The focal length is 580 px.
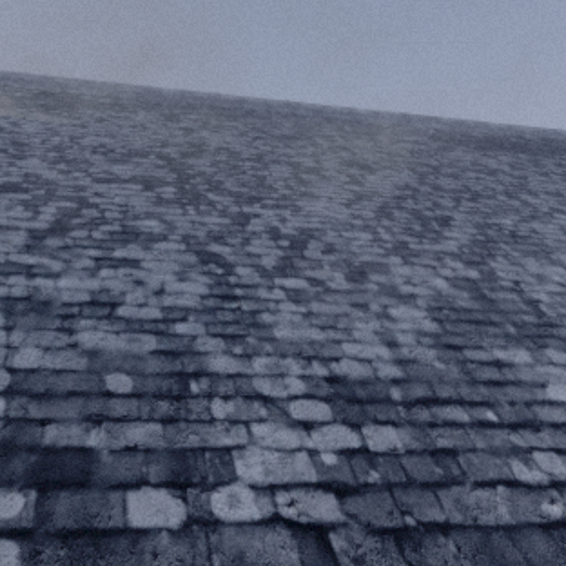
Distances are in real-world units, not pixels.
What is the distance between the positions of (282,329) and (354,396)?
859mm

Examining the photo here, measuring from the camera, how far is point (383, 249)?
7107 mm

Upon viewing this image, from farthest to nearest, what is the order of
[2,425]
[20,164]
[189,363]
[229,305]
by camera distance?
1. [20,164]
2. [229,305]
3. [189,363]
4. [2,425]

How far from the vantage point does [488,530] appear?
441cm

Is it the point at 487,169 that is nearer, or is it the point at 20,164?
the point at 20,164

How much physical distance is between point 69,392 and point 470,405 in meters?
3.24

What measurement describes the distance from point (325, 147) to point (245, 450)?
21.3 ft

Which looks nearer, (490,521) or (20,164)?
(490,521)

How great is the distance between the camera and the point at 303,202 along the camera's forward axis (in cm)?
774

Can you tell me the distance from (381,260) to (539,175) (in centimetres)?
513

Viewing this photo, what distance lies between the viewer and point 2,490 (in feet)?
11.8

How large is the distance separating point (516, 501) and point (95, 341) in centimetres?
325

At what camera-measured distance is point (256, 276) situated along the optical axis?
604cm

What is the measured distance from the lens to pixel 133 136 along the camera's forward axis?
28.0 feet

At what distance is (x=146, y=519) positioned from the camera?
3743 mm

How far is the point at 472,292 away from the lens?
6788 mm

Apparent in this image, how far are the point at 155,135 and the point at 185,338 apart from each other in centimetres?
481

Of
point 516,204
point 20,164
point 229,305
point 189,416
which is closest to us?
point 189,416

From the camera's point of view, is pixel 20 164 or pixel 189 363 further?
pixel 20 164

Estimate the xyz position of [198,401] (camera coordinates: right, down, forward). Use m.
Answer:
(-0.66, 0.86, 4.56)

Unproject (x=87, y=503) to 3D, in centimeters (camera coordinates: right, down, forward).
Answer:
(-121, 132, 371)

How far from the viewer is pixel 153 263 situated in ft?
19.0

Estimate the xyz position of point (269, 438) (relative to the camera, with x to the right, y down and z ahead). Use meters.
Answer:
(-0.14, 1.07, 4.49)
